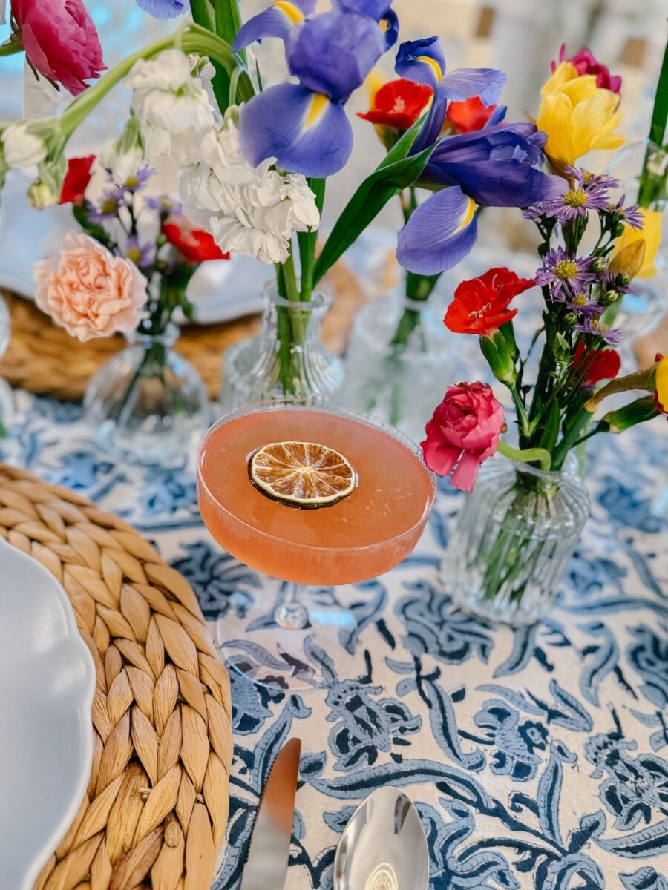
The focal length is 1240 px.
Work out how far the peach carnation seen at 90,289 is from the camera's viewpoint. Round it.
roughly 0.63 metres
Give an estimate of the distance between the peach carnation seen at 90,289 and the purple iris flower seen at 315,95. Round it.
roughly 0.20 metres
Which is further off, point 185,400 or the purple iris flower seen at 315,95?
point 185,400
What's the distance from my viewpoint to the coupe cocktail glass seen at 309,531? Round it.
roughly 0.57 metres
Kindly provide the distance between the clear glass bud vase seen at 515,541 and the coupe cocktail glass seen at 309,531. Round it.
roughly 0.13 metres
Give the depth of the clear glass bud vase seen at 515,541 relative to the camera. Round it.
roughly 0.65 metres
